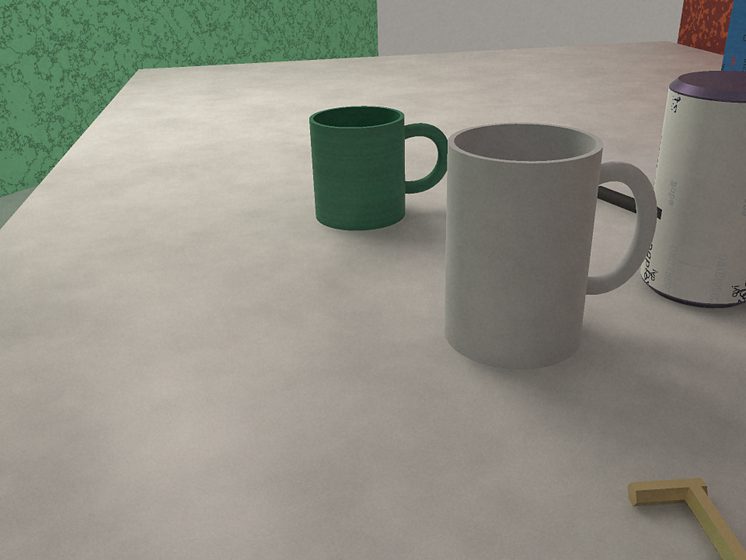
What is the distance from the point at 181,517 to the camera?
270mm

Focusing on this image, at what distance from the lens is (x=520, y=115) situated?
0.833 metres

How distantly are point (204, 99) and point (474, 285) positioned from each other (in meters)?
0.728

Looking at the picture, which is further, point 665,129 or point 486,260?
point 665,129

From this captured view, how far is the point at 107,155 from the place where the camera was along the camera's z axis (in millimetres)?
730

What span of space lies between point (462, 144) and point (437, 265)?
0.121 m

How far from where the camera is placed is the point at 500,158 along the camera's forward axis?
0.378m

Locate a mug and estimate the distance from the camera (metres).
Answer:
(529, 239), 0.323 metres

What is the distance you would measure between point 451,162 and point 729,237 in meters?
0.164

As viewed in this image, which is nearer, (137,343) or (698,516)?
(698,516)

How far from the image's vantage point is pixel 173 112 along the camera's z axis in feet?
2.955

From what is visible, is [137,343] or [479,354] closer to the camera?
[479,354]

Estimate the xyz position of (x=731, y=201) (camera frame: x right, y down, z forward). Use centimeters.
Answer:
(18.9, -4.1, 37.2)

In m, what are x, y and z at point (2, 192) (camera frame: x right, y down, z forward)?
(-1.646, -0.389, 3.145)

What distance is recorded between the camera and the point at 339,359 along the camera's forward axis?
1.204 ft

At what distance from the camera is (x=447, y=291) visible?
368mm

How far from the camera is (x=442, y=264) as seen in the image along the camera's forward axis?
46.7 centimetres

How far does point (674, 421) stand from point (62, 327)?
0.327 meters
